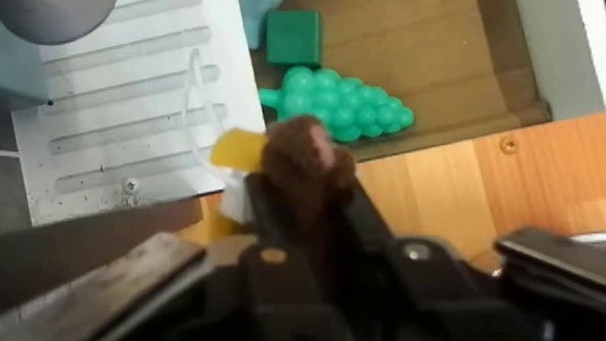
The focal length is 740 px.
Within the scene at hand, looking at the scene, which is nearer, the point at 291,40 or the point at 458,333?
the point at 458,333

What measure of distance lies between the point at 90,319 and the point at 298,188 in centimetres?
6.5

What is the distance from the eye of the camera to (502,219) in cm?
36.7

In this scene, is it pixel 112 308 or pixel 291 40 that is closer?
pixel 112 308

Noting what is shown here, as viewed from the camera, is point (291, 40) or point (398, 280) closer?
point (398, 280)

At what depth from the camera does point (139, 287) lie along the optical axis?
0.363 feet

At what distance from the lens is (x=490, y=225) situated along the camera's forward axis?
14.48 inches

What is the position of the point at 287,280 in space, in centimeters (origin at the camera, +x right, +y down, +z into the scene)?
(-0.3, 1.7, 11.6)

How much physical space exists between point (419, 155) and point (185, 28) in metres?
0.129

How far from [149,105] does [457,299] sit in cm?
26.5

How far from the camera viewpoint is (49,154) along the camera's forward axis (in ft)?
1.155

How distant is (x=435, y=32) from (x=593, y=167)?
0.141 meters

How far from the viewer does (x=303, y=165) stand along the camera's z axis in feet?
0.520

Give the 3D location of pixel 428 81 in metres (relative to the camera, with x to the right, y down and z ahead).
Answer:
(0.075, -0.055, 0.465)

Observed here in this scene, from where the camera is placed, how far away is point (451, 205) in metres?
0.367

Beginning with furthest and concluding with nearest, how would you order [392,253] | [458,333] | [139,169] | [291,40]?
1. [291,40]
2. [139,169]
3. [392,253]
4. [458,333]

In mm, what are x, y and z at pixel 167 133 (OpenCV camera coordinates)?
(-66, -18, 356)

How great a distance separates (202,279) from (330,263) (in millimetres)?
38

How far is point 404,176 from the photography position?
1.202 feet

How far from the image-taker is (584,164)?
1.205 feet

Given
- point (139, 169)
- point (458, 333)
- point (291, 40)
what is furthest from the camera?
point (291, 40)

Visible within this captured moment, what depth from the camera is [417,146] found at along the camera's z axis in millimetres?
459

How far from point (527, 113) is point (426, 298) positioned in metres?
0.363
